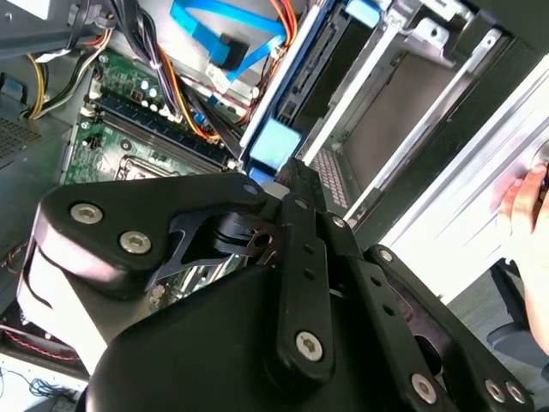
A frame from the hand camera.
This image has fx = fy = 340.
What's the 3D distance the spot at (58, 373) to the spot at (515, 176), in inches? -> That's roughly 19.9 inches.
Would you say the spot at (293, 242) sits under 8.4 inches away from the camera? -> Yes
So is the spot at (483, 69) further from the camera than 4.1 inches, would you say? -> Yes
